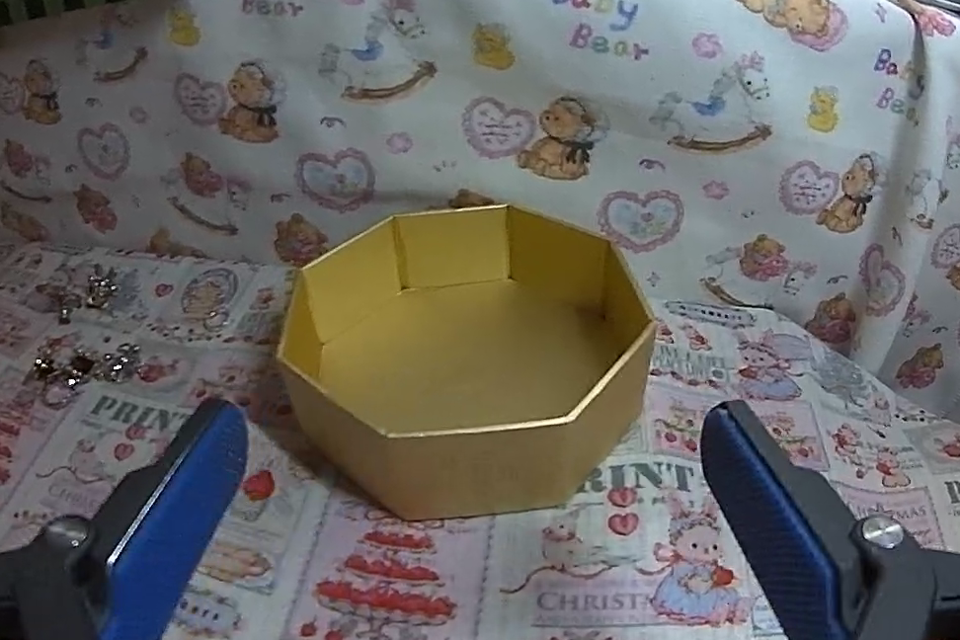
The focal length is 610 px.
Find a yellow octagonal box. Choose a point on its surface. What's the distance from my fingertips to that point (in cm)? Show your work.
Where the fingertips would meet: at (481, 404), depth ≈ 12.9 cm
Yellow octagonal box: at (471, 353), depth ≈ 23.2 cm
Ahead = object depth − fingertip depth = 23.2 − 12.9 = 10.3 cm
Right of the fingertips ≈ -0.3 cm
Down from the fingertips ≈ 0.8 cm
Total distance = √(ahead² + right² + down²) = √(10.3² + (-0.3)² + 0.8²) = 10.3 cm
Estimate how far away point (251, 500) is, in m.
0.17
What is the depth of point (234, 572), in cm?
15.2
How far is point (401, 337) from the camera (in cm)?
24.0
